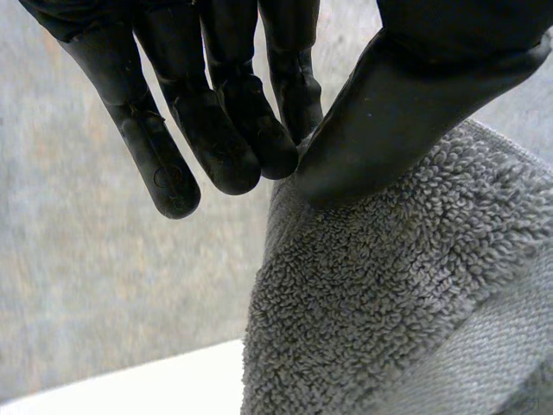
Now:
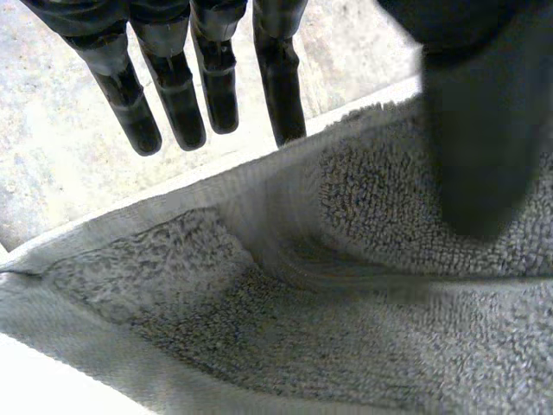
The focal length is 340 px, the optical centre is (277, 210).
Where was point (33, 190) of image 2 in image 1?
[25, 357]
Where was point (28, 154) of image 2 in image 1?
[34, 324]
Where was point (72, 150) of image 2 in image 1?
[74, 326]
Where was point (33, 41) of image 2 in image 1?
[76, 239]
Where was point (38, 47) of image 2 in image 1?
[78, 244]
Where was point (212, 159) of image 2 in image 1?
[194, 349]
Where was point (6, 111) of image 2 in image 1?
[32, 287]
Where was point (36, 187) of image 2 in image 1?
[29, 354]
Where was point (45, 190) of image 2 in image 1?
[36, 358]
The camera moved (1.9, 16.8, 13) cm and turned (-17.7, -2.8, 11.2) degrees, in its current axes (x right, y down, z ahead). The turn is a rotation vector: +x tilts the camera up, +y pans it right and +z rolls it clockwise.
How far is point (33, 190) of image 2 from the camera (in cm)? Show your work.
Same point in image 1: (25, 357)
Lens distortion: small
With the camera's turn undone = (25, 357) rotated by (17.7, 2.8, -11.2) degrees = (91, 280)
Parallax in y = 280 - 190 = 90 px
Pixels from centre = 280 - 210 = 70 px
Depth = (focal length · move down - pixels from centre · move ahead) / parallax = (340 · 16.8 - 70 · 13) / 90 = (5712 - 910) / 90 = 4802 / 90 = 53.4 cm
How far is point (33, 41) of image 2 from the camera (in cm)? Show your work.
Same point in image 1: (76, 239)
Lens distortion: small
With the camera's turn undone = (76, 239) rotated by (17.7, 2.8, -11.2) degrees = (96, 171)
Parallax in y = 171 - 41 = 130 px
Pixels from centre = 171 - 210 = -39 px
Depth = (focal length · move down - pixels from centre · move ahead) / parallax = (340 · 16.8 - (-39) · 13) / 130 = (5712 - (-507)) / 130 = 6219 / 130 = 47.8 cm
